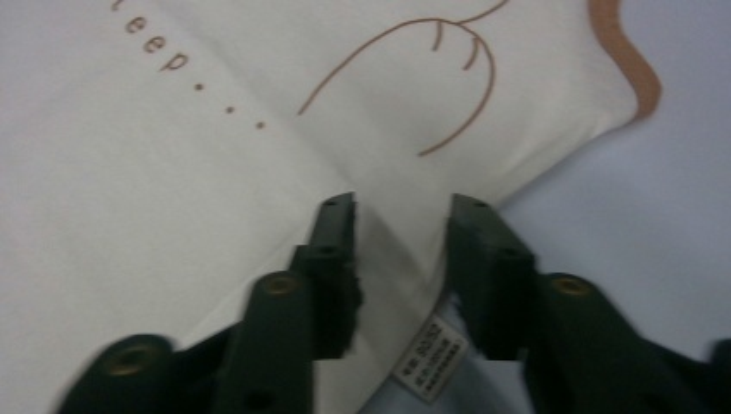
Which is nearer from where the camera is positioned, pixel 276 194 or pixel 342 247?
pixel 342 247

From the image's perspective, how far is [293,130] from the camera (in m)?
0.125

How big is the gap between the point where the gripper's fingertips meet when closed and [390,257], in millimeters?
9

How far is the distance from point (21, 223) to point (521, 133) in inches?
6.30

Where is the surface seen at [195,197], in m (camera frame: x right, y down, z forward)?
(-0.053, -0.003, 0.117)

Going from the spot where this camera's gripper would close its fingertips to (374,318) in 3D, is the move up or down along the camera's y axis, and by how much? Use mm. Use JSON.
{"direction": "down", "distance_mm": 24}

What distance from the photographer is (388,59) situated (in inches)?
5.29

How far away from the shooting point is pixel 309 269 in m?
0.070

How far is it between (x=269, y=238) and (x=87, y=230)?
5.7 centimetres

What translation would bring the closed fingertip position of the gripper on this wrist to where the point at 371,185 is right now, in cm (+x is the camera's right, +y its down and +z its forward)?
(-0.7, -1.3, 0.4)

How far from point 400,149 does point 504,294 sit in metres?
0.064

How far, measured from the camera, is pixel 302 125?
12.5 cm

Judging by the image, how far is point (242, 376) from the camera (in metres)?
0.049

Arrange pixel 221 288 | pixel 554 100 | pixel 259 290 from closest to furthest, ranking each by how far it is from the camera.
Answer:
pixel 259 290 < pixel 221 288 < pixel 554 100

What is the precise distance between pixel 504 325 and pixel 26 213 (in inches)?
5.54

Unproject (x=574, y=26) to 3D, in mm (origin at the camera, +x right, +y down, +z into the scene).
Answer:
(78, -67, 139)

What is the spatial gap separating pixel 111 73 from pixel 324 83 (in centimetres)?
7.8

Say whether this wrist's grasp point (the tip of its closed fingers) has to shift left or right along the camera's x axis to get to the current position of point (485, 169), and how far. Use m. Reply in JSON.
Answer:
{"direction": "right", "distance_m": 0.029}

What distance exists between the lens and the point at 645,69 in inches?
5.15

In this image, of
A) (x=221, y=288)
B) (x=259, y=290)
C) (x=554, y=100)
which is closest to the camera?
(x=259, y=290)

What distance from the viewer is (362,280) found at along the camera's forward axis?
0.349 ft

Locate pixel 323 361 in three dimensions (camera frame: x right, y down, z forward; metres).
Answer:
(-0.011, 0.041, 0.099)

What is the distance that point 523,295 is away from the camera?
0.228 feet

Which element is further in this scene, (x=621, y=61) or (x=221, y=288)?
(x=621, y=61)

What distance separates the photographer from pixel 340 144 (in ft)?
0.401
